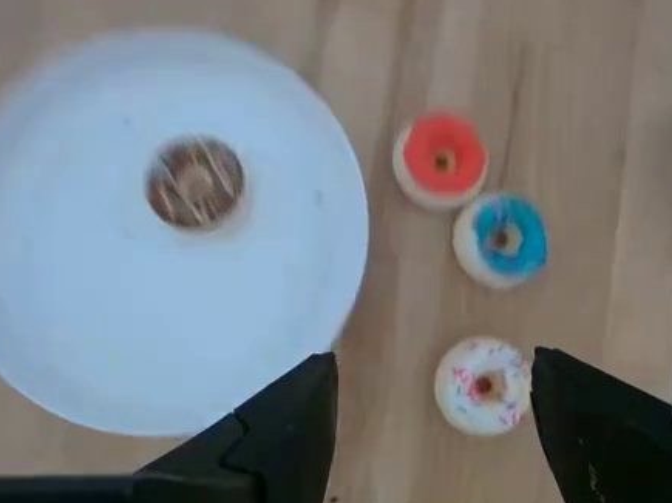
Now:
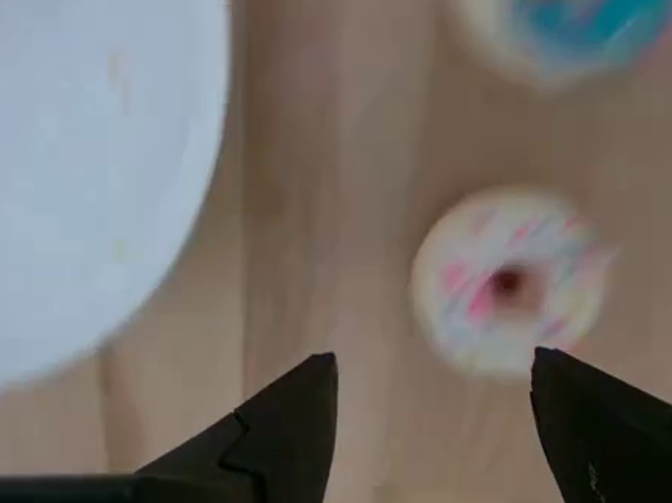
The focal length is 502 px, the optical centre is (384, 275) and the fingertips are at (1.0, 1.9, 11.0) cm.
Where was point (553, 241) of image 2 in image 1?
[506, 357]
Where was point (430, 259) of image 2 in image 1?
[445, 367]
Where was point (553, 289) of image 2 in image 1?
[508, 385]
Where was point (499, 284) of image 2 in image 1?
[480, 386]
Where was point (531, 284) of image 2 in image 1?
[497, 382]
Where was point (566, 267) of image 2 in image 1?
[513, 373]
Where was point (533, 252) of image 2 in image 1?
[498, 363]
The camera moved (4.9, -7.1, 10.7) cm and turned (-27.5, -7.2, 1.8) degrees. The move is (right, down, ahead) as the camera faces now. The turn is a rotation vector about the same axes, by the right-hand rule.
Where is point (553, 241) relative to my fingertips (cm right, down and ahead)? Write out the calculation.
Same point in image 1: (506, 357)
Lens distortion: small
Without the rotation = (506, 357) rotated by (27.5, 7.2, -1.8) degrees = (582, 102)
Disparity in y = 102 - 241 = -139 px
Pixels from centre = 102 - 275 = -173 px
Depth = (focal length * move down - pixels from centre * move ahead) / disparity = (502 * (-7.1) - (-173) * 10.7) / (-139) = (-3564.2 - (-1851.1)) / (-139) = -1713.1 / (-139) = 12.3 cm
Right of the camera = (x - centre x) * depth / focal length = (553 - 384) * 12.3 / 502 = 4.1 cm
Down from the camera = (y - centre y) * depth / focal length = (241 - 275) * 12.3 / 502 = -0.8 cm
From the fingertips = (right, down, depth) - fingertips = (4.1, -0.8, 12.3) - (1.0, 1.9, 11.0) = (3.1, -2.7, 1.3) cm
Is that point where the fingertips would close? no
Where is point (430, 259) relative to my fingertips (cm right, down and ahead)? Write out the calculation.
Same point in image 1: (445, 367)
Lens distortion: small
Without the rotation = (445, 367) rotated by (27.5, 7.2, -1.8) degrees = (514, 116)
Disparity in y = 116 - 259 = -143 px
Pixels from centre = 116 - 275 = -159 px
Depth = (focal length * move down - pixels from centre * move ahead) / disparity = (502 * (-7.1) - (-159) * 10.7) / (-143) = (-3564.2 - (-1701.3)) / (-143) = -1862.9 / (-143) = 13.0 cm
Right of the camera = (x - centre x) * depth / focal length = (430 - 384) * 13.0 / 502 = 1.2 cm
Down from the camera = (y - centre y) * depth / focal length = (259 - 275) * 13.0 / 502 = -0.4 cm
From the fingertips = (right, down, depth) - fingertips = (1.2, -0.4, 13.0) - (1.0, 1.9, 11.0) = (0.2, -2.3, 2.0) cm
Is that point where the fingertips would close? no
